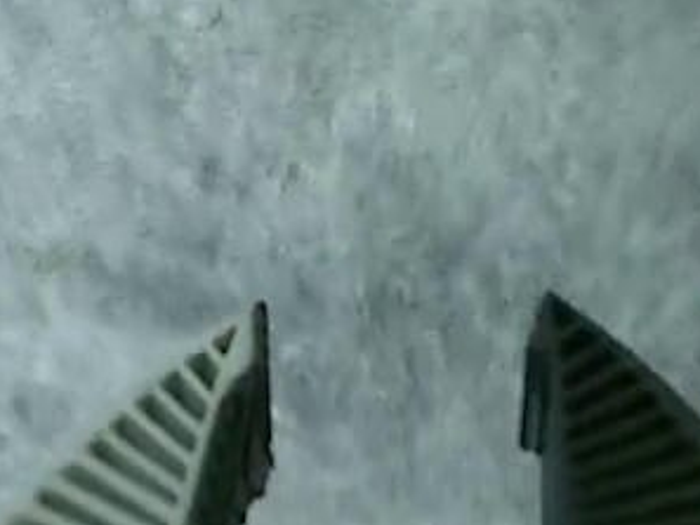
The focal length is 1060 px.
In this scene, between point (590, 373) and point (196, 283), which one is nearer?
point (590, 373)

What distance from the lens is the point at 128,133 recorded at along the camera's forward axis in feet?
0.488

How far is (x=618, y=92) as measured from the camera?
0.150 m

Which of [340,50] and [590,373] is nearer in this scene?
[590,373]

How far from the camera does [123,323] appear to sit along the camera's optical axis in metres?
0.151

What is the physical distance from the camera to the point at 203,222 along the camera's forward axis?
0.150m

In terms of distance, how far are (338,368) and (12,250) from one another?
1.90 inches

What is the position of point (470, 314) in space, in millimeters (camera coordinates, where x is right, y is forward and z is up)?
(17, 152, -7)

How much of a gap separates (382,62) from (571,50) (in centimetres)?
2.7

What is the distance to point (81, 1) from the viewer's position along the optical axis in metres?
0.147

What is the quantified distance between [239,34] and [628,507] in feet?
0.282

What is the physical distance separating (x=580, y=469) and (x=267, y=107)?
7.2 cm

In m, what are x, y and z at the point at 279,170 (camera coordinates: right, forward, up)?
(-0.010, 0.150, 0.013)

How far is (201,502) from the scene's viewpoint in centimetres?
9.7

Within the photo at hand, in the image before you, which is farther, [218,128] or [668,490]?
[218,128]

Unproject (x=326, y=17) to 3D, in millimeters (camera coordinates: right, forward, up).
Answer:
(-3, 148, 34)

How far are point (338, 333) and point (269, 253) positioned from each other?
1.5cm

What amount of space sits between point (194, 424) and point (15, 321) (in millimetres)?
56

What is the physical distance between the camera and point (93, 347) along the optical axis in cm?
15.1

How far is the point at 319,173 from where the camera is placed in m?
0.150

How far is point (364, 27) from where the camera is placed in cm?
14.8
